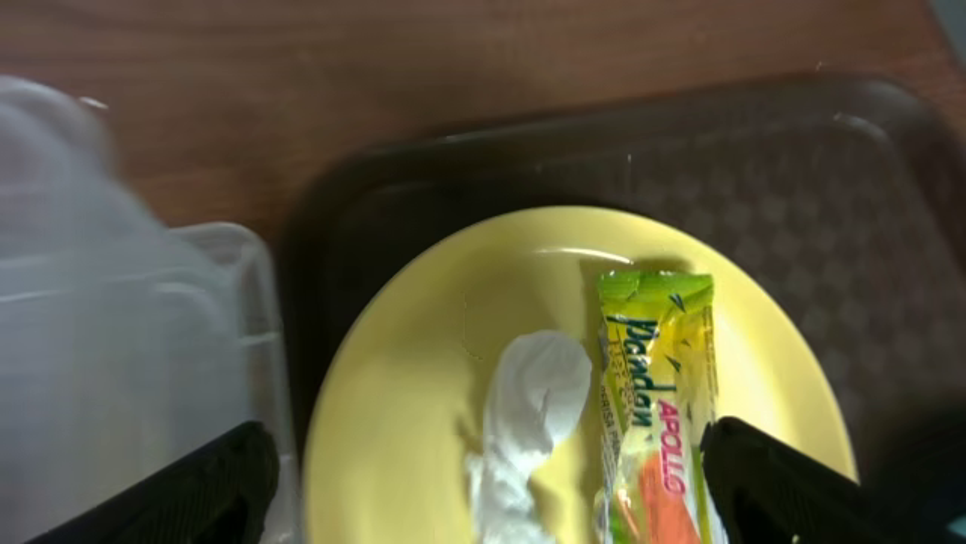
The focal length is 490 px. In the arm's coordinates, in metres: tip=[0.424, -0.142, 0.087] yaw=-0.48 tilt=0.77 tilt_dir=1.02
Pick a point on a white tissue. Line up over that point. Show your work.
White tissue: at (541, 380)
Where the gripper would land: (464, 437)
Gap right in the picture ≈ 0.024 m
Gap up in the picture ≈ 0.019 m
Picture right, in the arm's axes = (cos(yaw), sin(yaw)) = (cos(-0.48), sin(-0.48)) = (0.887, -0.462)
Picture up, in the arm's axes = (-sin(yaw), cos(yaw)) = (0.462, 0.887)
Move = gap right × picture right + gap up × picture up = 0.024 × (0.887, -0.462) + 0.019 × (0.462, 0.887) = (0.030, 0.006) m
New position = tip + move = (0.424, -0.142) + (0.030, 0.006) = (0.454, -0.136) m
Length of the move = √(0.030² + 0.006²) = 0.031 m
Lined up before moving (within 0.02 m)? 0.031 ≥ 0.02, so no
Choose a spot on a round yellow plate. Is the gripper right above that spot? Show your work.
Round yellow plate: at (498, 284)
Where the gripper would land: (464, 437)
Gap right in the picture ≈ 0.012 m
Gap up in the picture ≈ 0.057 m
Picture right, in the arm's axes = (cos(yaw), sin(yaw)) = (cos(-0.48), sin(-0.48)) = (0.887, -0.462)
Picture up, in the arm's axes = (-sin(yaw), cos(yaw)) = (0.462, 0.887)
Move = gap right × picture right + gap up × picture up = 0.012 × (0.887, -0.462) + 0.057 × (0.462, 0.887) = (0.037, 0.045) m
New position = tip + move = (0.424, -0.142) + (0.037, 0.045) = (0.461, -0.097) m
Length of the move = √(0.037² + 0.045²) = 0.058 m
Lined up (within 0.02 m)? 0.058 ≥ 0.02, so no
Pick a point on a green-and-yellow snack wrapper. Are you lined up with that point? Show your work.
Green-and-yellow snack wrapper: at (658, 378)
Where the gripper would land: (464, 437)
Gap right in the picture ≈ 0.072 m
Gap up in the picture ≈ 0.022 m
Picture right, in the arm's axes = (cos(yaw), sin(yaw)) = (cos(-0.48), sin(-0.48)) = (0.887, -0.462)
Picture up, in the arm's axes = (-sin(yaw), cos(yaw)) = (0.462, 0.887)
Move = gap right × picture right + gap up × picture up = 0.072 × (0.887, -0.462) + 0.022 × (0.462, 0.887) = (0.074, -0.014) m
New position = tip + move = (0.424, -0.142) + (0.074, -0.014) = (0.498, -0.156) m
Length of the move = √(0.074² + (-0.014)²) = 0.075 m
Lined up (within 0.02 m)? 0.075 ≥ 0.02, so no
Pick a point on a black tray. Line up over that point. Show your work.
Black tray: at (803, 171)
Where the gripper would land: (464, 437)
Gap right in the picture ≈ 0.156 m
Gap up in the picture ≈ 0.120 m
Picture right, in the arm's axes = (cos(yaw), sin(yaw)) = (cos(-0.48), sin(-0.48)) = (0.887, -0.462)
Picture up, in the arm's axes = (-sin(yaw), cos(yaw)) = (0.462, 0.887)
Move = gap right × picture right + gap up × picture up = 0.156 × (0.887, -0.462) + 0.120 × (0.462, 0.887) = (0.194, 0.034) m
New position = tip + move = (0.424, -0.142) + (0.194, 0.034) = (0.618, -0.108) m
Length of the move = √(0.194² + 0.034²) = 0.197 m
Lined up before moving (within 0.02 m)? 0.197 ≥ 0.02, so no
